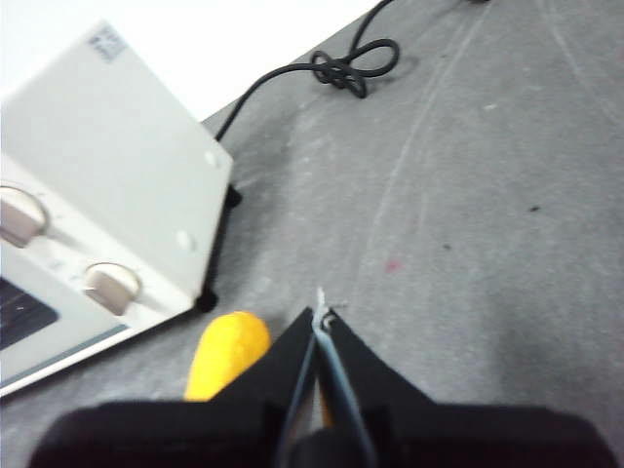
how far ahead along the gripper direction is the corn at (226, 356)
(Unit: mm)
About 102 millimetres along the axis.

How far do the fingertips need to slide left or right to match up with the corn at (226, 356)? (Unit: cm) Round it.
Roughly 5 centimetres to the left for the corn at (226, 356).

